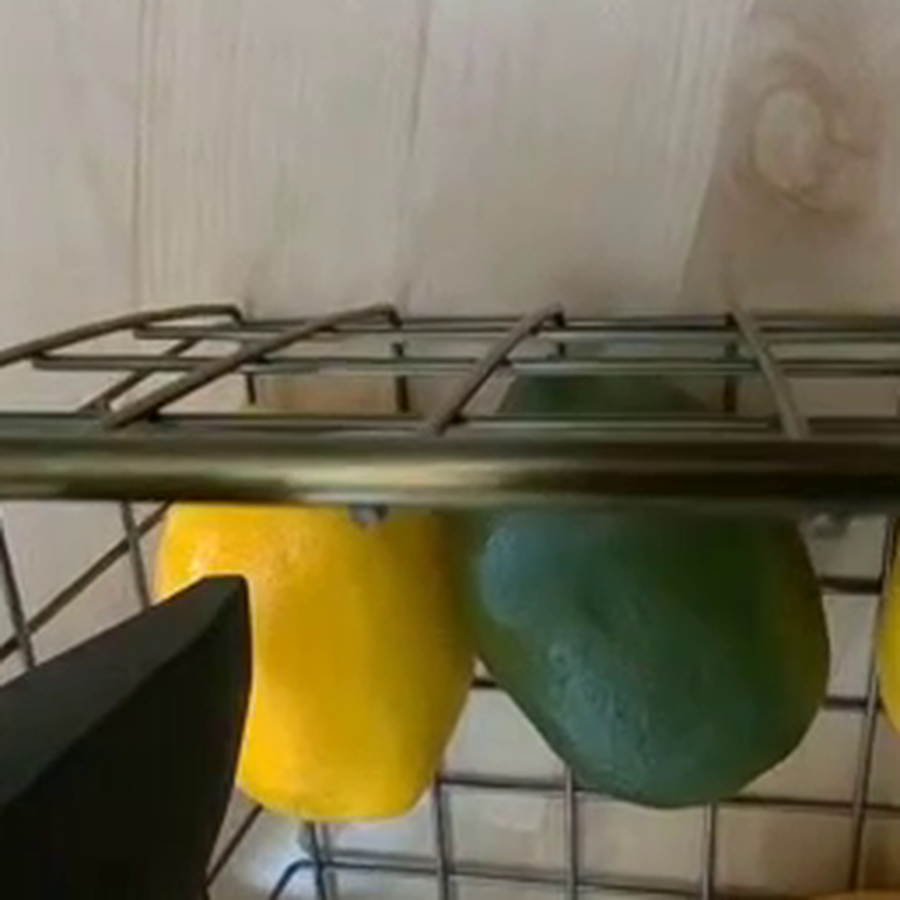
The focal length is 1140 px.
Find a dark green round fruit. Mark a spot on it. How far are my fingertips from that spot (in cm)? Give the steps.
Where the fingertips would meet: at (546, 634), depth ≈ 11.0 cm
Dark green round fruit: at (646, 611), depth ≈ 15.9 cm
Forward = object depth − fingertip depth = 15.9 − 11.0 = 4.9 cm
Right of the fingertips ≈ 1.9 cm
Down from the fingertips ≈ 0.5 cm
Total distance = √(forward² + right² + down²) = √(4.9² + 1.9² + 0.5²) = 5.3 cm
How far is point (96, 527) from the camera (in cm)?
23.1
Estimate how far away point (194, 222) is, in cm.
19.9
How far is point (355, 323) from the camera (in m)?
0.200
